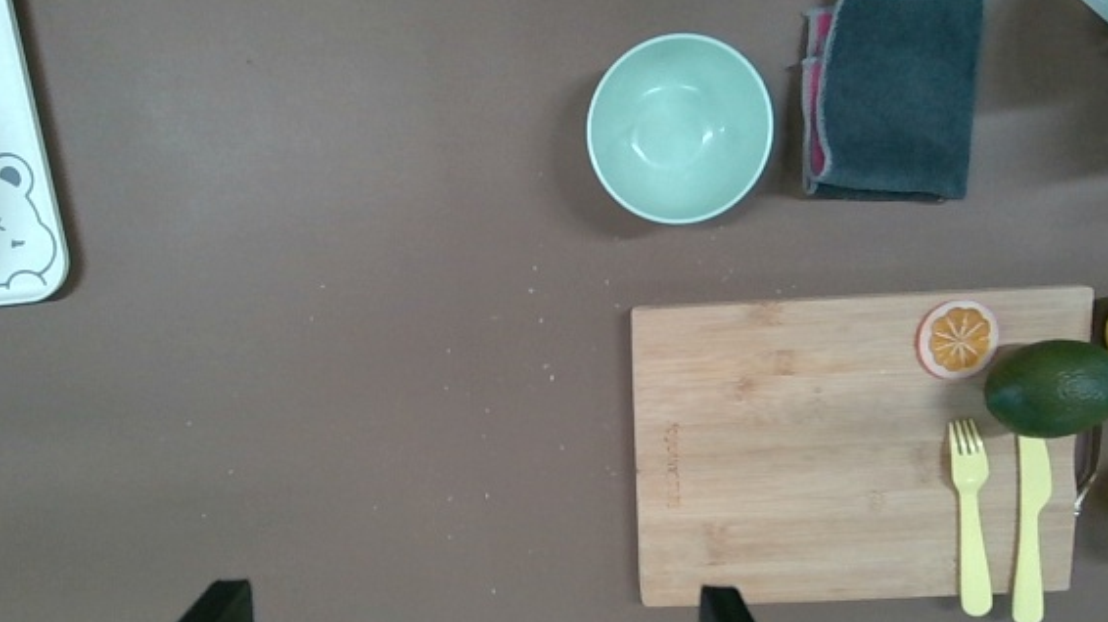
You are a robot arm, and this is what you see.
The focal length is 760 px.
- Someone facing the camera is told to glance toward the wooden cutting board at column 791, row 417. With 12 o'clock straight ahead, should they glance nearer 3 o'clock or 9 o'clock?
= 9 o'clock
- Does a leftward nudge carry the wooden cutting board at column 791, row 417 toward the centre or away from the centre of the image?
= toward the centre
